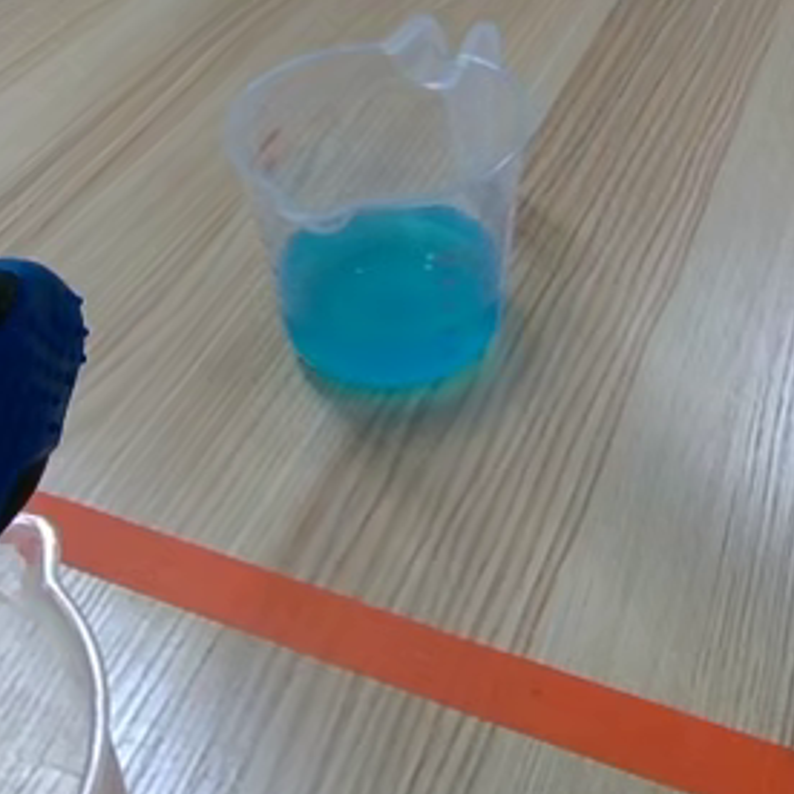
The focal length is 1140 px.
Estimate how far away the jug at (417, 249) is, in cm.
37.7
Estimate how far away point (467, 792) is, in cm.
26.7
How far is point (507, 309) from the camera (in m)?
0.402
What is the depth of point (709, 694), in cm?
28.5
